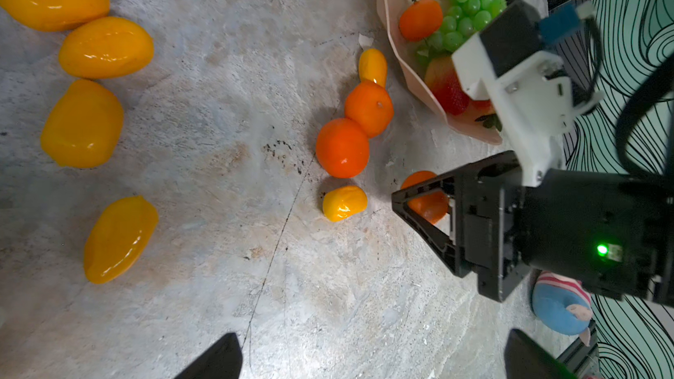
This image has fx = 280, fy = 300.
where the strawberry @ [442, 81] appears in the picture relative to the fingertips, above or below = Above.
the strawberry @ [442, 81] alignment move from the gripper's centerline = 3in right / 2in up.
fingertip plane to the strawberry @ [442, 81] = 9in.
